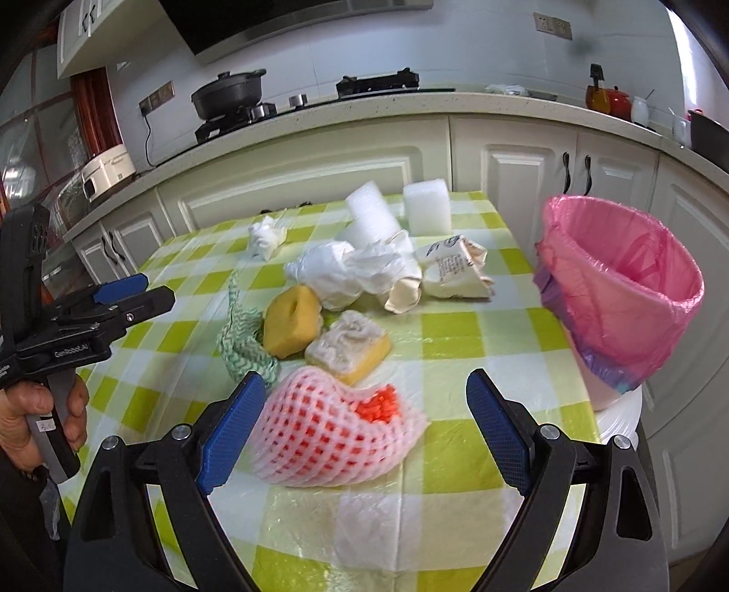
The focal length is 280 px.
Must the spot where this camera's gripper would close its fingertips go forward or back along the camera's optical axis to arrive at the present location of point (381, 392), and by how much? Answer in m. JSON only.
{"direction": "forward", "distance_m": 0.041}

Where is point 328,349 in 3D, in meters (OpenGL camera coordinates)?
(-0.031, -0.040, -0.223)

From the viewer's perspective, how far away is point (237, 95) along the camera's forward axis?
59.0 centimetres

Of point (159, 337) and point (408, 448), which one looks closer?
point (408, 448)

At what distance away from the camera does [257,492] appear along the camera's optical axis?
0.541 feet

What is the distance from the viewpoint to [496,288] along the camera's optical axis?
0.945ft

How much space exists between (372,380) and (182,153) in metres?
0.660

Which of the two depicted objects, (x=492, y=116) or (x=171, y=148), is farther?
(x=171, y=148)

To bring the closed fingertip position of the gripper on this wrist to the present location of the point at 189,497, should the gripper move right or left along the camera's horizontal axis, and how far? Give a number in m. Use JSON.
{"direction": "left", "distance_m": 0.044}

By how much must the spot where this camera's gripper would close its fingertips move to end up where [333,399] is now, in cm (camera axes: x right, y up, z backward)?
(-2.0, -1.9, -2.0)

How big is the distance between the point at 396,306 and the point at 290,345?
0.107 metres

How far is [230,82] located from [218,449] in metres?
0.887

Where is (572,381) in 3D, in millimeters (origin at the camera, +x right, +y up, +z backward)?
(178, -70, -187)

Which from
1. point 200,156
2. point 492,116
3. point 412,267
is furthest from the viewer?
point 200,156

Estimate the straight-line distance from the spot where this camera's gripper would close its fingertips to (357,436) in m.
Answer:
0.040

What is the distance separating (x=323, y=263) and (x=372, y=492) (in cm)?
19.9

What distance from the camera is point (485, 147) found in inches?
18.15

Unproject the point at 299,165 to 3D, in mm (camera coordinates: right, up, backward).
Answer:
(-140, 283, -526)

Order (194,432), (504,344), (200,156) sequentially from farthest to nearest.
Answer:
1. (200,156)
2. (504,344)
3. (194,432)

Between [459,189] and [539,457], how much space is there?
0.563m

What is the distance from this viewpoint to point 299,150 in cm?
50.0

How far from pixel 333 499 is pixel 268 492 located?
0.051 metres

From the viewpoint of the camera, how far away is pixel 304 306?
250 mm

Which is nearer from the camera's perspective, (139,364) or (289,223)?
(139,364)

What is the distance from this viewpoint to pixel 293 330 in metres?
0.234

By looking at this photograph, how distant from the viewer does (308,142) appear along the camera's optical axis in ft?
1.594

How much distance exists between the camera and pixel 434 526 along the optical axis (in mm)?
134
